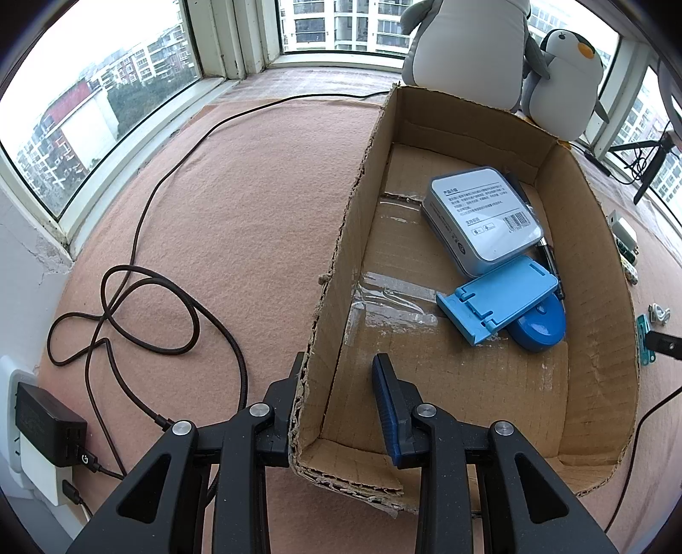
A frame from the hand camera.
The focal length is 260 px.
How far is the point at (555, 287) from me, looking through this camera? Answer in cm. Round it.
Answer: 12 cm.
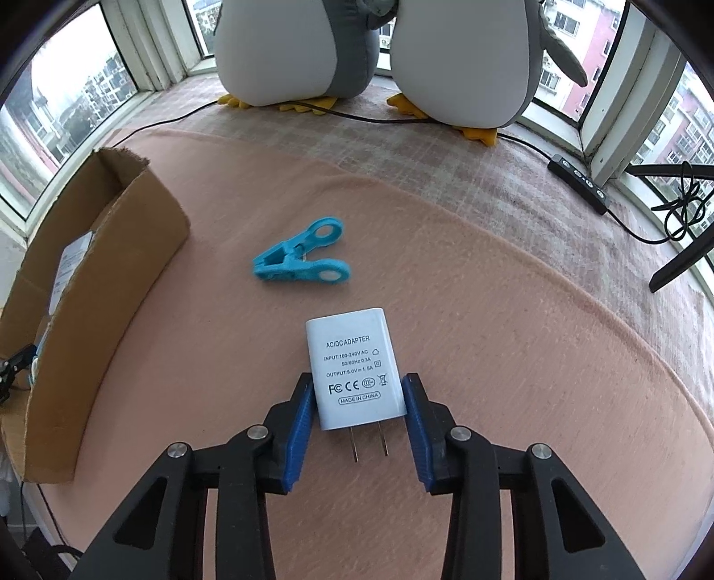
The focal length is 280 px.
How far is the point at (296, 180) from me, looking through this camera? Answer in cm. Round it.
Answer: 17 cm.
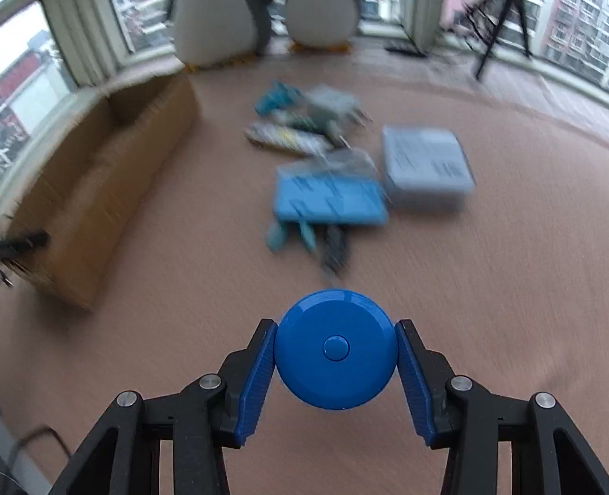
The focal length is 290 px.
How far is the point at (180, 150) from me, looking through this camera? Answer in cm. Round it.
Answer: 29 cm.
